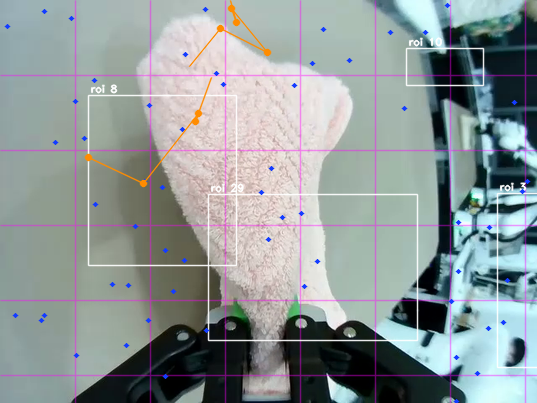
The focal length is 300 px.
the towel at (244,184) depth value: 11 cm.
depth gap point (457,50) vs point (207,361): 284 cm.
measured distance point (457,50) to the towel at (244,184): 419 cm.
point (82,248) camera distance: 18 cm.
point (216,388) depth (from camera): 8 cm.
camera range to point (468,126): 162 cm.
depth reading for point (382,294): 50 cm.
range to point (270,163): 11 cm.
